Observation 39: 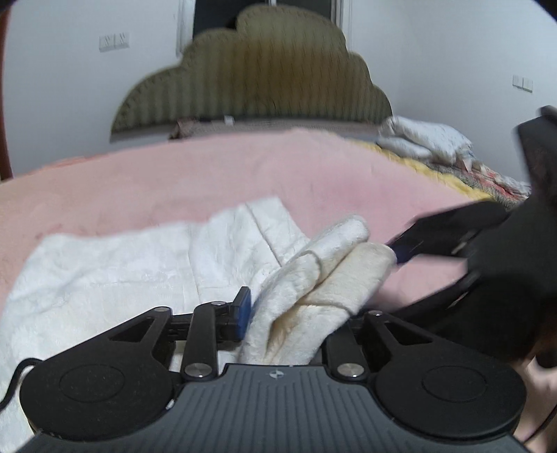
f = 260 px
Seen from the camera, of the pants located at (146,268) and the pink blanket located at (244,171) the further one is the pink blanket.
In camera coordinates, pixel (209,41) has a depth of 43.3 inches.
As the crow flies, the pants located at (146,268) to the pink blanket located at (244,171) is 12.7 inches.
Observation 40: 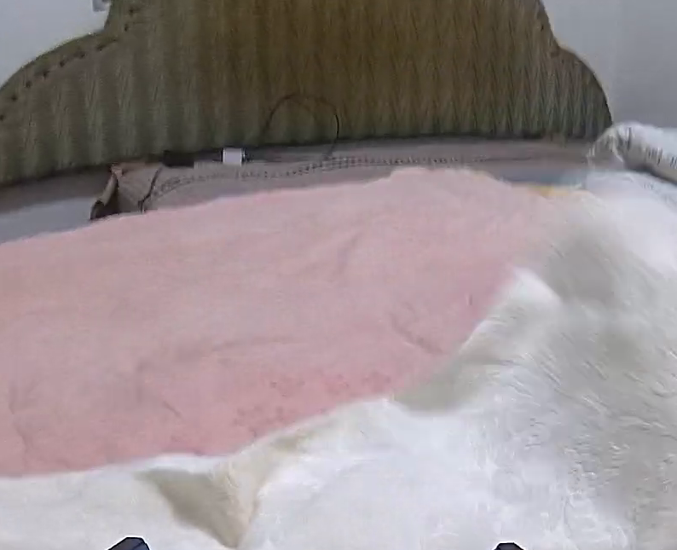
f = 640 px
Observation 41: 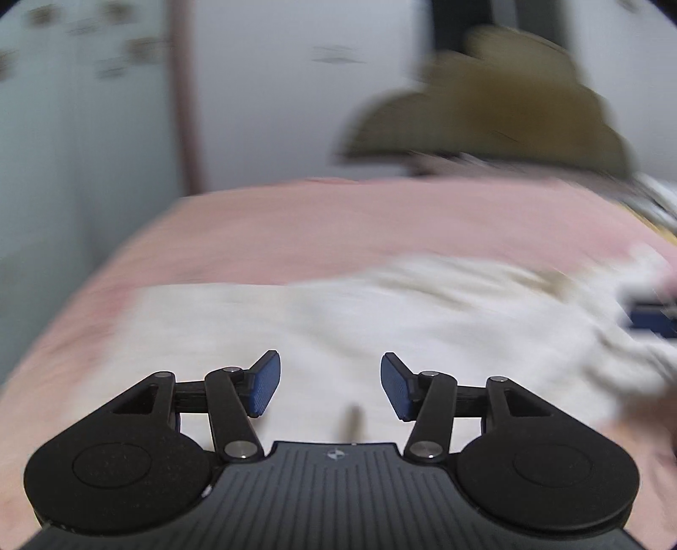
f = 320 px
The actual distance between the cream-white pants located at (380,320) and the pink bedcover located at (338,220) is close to 11.3 inches.
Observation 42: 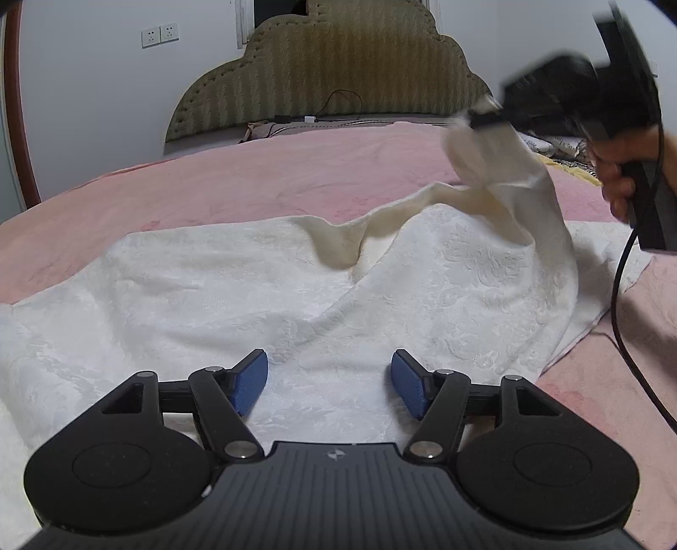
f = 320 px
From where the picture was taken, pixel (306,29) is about 44.2 inches away.
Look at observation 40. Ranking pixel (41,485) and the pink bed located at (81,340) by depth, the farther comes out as the pink bed located at (81,340).
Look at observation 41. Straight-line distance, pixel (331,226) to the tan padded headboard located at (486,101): 53.3 inches.
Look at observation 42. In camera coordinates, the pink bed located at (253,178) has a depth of 16.7 inches.
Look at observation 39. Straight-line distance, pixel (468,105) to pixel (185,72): 70.9 inches.
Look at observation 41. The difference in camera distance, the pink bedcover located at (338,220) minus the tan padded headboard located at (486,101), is -29.0 inches.
